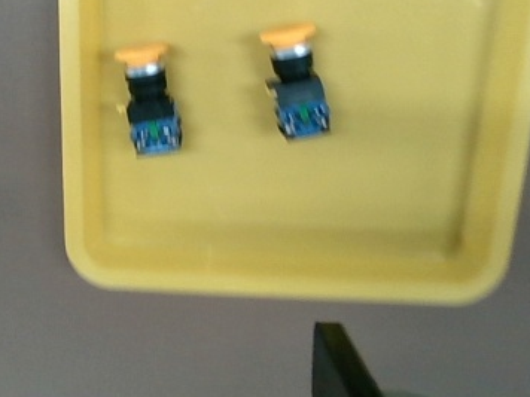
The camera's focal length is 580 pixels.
**Question:** Measure how far the yellow tray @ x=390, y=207 is from the gripper's fingertips. I need it in mm. No need to be exact. Answer in JSON.
**Answer:** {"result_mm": 337}

